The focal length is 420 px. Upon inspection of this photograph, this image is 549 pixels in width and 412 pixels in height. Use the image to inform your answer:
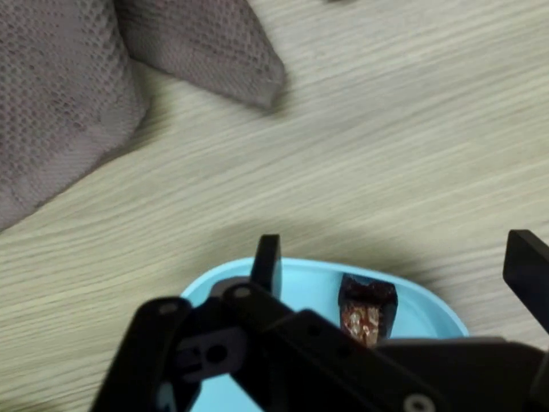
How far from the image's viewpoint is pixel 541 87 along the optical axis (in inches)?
8.91

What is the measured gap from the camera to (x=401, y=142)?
24.2 cm

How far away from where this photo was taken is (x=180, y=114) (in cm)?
26.2

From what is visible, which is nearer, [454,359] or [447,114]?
[454,359]

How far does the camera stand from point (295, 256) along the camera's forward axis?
262 millimetres

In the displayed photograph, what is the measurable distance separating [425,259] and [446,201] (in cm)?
3.8

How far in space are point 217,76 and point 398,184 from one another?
122 millimetres

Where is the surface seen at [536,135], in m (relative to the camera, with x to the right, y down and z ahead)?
(0.153, -0.041, 0.230)

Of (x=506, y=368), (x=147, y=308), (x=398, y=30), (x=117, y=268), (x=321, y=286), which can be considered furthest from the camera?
(x=117, y=268)

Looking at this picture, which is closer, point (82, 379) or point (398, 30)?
point (398, 30)

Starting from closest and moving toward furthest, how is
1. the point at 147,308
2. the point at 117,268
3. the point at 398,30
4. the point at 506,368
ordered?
the point at 506,368, the point at 147,308, the point at 398,30, the point at 117,268

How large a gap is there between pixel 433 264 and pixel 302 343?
0.187 meters

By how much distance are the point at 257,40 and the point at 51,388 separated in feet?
0.866

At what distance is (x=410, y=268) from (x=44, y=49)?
25.4 cm

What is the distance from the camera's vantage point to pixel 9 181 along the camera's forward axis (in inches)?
10.96

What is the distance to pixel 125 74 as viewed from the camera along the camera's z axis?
0.230 metres

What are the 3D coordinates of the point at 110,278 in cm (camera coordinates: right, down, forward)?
(-10.5, 4.7, 28.2)

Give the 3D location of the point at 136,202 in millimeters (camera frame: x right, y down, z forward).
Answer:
(-86, -2, 273)

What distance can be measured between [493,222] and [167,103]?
21.1 cm

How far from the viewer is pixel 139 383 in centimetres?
8.5

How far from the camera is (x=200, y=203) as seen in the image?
0.267m

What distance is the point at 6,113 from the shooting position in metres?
0.271

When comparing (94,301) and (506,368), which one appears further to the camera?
(94,301)
